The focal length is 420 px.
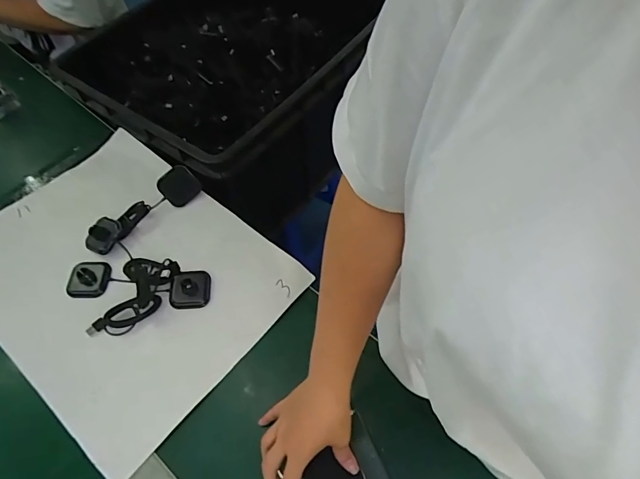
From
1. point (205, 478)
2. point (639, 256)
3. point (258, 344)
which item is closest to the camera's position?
point (639, 256)

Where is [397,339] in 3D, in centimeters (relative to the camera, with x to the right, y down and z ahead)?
(9.2, 11.8, 49.7)

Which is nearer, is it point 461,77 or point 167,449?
point 461,77

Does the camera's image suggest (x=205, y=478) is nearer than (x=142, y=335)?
Yes

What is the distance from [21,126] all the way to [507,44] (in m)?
0.95

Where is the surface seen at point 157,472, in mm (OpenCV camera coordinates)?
(-199, 286, 519)

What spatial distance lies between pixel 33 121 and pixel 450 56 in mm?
903

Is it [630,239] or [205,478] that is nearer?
[630,239]

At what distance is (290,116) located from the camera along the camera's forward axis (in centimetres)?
78.9

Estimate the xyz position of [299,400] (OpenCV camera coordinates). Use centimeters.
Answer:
(-2.3, 18.1, 47.4)

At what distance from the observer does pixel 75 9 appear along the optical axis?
916 millimetres

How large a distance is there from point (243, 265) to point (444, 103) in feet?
1.59

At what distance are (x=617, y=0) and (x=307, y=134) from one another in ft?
2.46

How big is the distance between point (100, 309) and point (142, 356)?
0.323 feet

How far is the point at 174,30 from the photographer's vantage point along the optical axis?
949 millimetres

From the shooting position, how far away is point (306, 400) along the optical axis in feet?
1.53

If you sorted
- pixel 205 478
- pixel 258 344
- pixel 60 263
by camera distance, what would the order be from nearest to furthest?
pixel 205 478 < pixel 258 344 < pixel 60 263

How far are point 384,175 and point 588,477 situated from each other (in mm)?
231

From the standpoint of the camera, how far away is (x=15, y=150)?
851mm

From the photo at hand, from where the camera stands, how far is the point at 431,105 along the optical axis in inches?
9.62

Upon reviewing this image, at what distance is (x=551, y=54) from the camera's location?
0.588ft

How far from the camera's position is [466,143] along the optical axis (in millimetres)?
218

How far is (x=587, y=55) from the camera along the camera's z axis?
171 mm
